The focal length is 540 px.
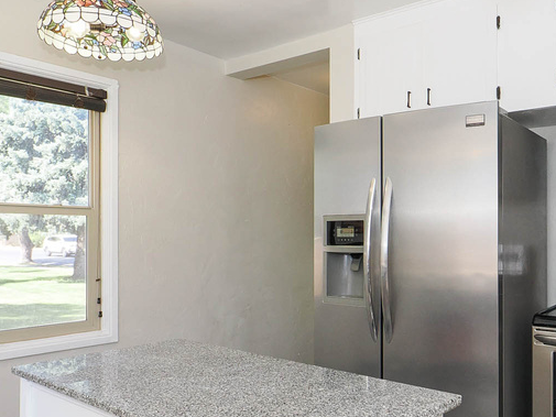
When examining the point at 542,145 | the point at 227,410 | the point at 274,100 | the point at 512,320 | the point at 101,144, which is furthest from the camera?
the point at 274,100

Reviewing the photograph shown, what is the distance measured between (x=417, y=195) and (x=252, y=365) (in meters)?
1.08

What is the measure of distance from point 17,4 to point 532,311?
283 cm

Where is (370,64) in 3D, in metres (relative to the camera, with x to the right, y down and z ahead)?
(0.50, -0.76, 2.87)

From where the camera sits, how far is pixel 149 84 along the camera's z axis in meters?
3.34

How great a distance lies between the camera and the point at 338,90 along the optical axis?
119 inches

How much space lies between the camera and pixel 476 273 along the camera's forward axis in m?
2.02

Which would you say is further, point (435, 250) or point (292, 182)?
point (292, 182)

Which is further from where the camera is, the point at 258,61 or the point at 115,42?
the point at 258,61

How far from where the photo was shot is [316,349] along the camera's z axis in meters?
2.51

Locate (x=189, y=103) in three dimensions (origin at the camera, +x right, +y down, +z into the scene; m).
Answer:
(-0.51, -0.64, 3.53)

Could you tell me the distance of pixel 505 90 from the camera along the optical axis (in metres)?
2.34

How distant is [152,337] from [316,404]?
91.9 inches

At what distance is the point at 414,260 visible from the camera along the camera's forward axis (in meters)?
2.21

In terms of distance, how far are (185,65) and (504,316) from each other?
8.04ft

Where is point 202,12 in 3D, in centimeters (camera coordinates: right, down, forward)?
(-37, -102, 301)

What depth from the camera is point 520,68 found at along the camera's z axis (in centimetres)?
230

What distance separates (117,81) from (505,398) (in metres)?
2.56

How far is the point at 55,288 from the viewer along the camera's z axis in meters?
3.01

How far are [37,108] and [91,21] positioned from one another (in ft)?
3.73

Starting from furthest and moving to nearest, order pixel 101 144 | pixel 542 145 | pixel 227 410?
pixel 101 144 → pixel 542 145 → pixel 227 410

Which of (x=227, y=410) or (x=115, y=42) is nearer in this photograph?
(x=227, y=410)

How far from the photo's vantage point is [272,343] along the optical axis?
391 cm
